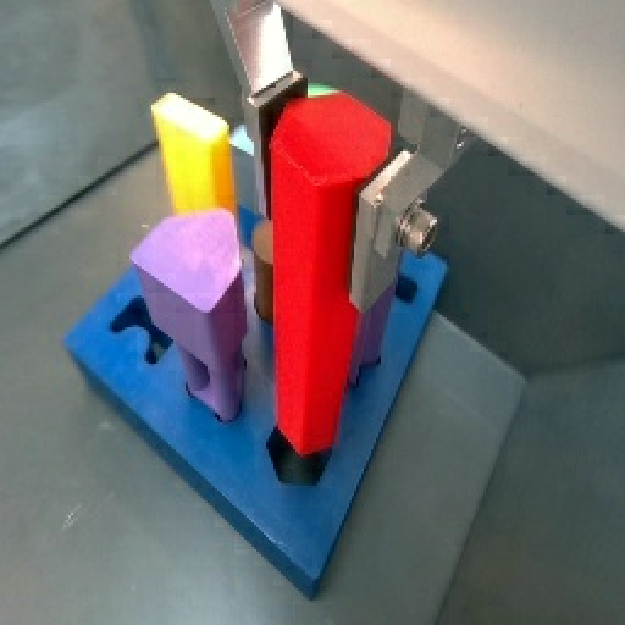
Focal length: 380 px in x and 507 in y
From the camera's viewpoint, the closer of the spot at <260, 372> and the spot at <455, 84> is the spot at <455, 84>.
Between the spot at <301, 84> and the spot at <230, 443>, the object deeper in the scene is the spot at <230, 443>.
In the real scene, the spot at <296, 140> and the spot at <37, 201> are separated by 0.42 meters, point to point.
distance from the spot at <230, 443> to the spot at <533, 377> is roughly 0.27 meters
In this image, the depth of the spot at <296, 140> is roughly 0.12 meters.
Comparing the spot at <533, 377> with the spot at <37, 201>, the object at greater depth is the spot at <37, 201>.
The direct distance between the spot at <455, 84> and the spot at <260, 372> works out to 0.23 meters.
